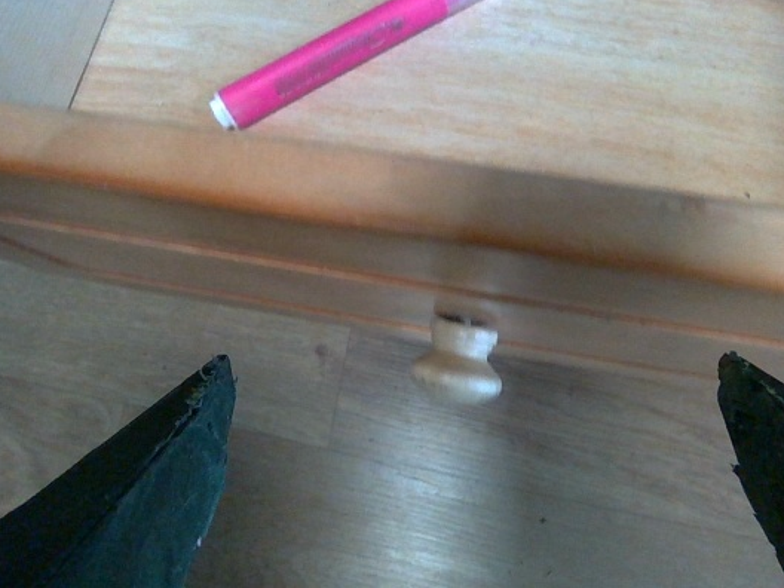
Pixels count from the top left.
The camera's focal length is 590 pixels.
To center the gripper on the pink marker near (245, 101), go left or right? left
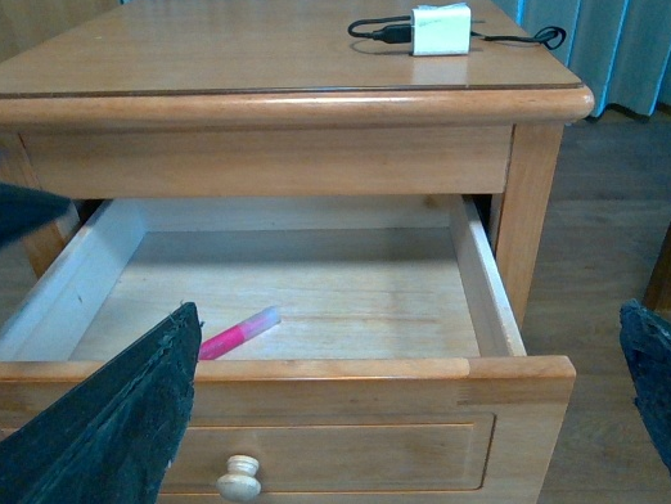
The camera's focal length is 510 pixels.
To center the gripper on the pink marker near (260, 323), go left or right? left
